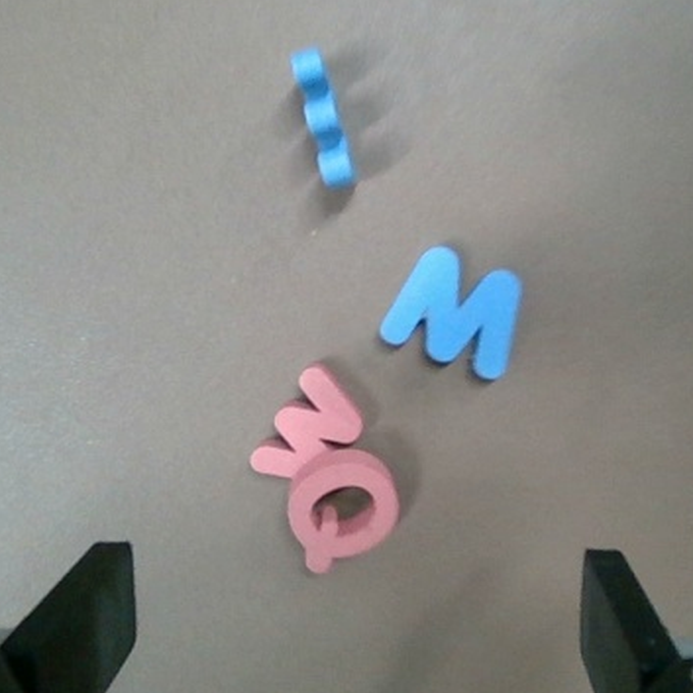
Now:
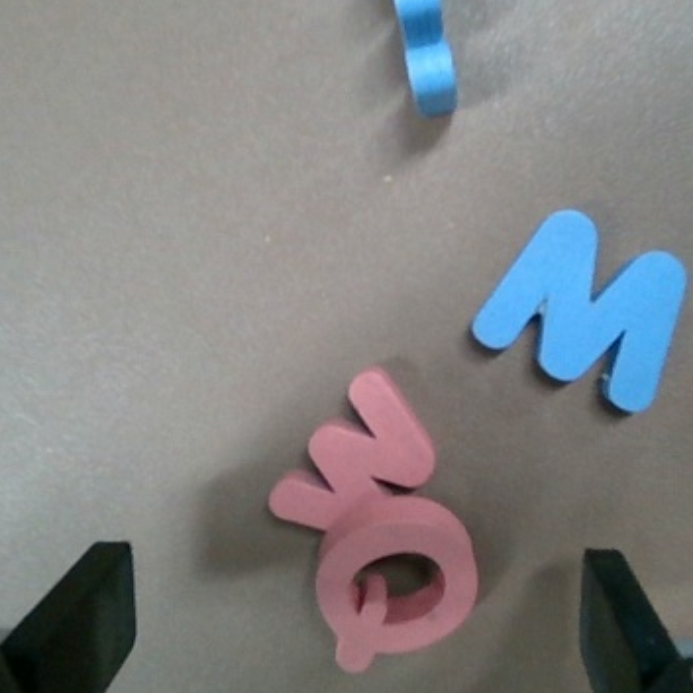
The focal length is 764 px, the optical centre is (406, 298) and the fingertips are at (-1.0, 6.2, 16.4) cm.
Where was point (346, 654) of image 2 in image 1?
[313, 561]
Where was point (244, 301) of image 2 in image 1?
[221, 325]
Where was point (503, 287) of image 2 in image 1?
[398, 302]
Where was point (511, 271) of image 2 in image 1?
[403, 291]
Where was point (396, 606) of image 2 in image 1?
[344, 524]
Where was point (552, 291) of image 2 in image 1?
[431, 302]
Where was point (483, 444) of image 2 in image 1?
[395, 409]
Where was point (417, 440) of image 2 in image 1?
[349, 411]
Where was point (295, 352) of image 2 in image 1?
[259, 357]
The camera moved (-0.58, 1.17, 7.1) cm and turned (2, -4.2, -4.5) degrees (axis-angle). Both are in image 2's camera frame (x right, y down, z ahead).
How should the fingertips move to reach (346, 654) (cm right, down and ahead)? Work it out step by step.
Same point in image 1: (313, 561)
Lens distortion: small
Without the rotation = (313, 561) rotated by (-2, 4.2, 4.5) degrees = (347, 583)
Parallax in y = 583 - 654 = -71 px
Pixels from centre = 583 - 298 = 285 px
Depth = (focal length * move down - pixels from centre * move ahead) / parallax = (764 * 1.17 - 285 * 7.1) / (-71) = (893.88 - 2023.5) / (-71) = -1129.62 / (-71) = 15.9 cm
Right of the camera = (x - centre x) * depth / focal length = (346 - 406) * 15.9 / 764 = -1.2 cm
Down from the camera = (y - centre y) * depth / focal length = (654 - 298) * 15.9 / 764 = 7.4 cm
Offset = (right, down, depth) - fingertips = (-1.2, 7.4, 15.9) - (-1.0, 6.2, 16.4) = (-0.2, 1.2, -0.5) cm
If I closed now, would that point be between the fingertips? maybe
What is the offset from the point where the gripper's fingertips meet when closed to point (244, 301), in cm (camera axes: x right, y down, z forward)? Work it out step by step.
Same point in image 1: (221, 325)
Lens distortion: small
Without the rotation = (221, 325) rotated by (-2, 4.2, 4.5) degrees = (277, 339)
Parallax in y = 339 - 301 = 38 px
Pixels from centre = 339 - 298 = 41 px
Depth = (focal length * move down - pixels from centre * move ahead) / parallax = (764 * 1.17 - 41 * 7.1) / 38 = (893.88 - 291.1) / 38 = 602.78 / 38 = 15.9 cm
Right of the camera = (x - centre x) * depth / focal length = (244 - 406) * 15.9 / 764 = -3.4 cm
Down from the camera = (y - centre y) * depth / focal length = (301 - 298) * 15.9 / 764 = 0.1 cm
Offset = (right, down, depth) - fingertips = (-3.4, 0.1, 15.9) - (-1.0, 6.2, 16.4) = (-2.4, -6.1, -0.5) cm
If I closed now, would that point be between the fingertips? no
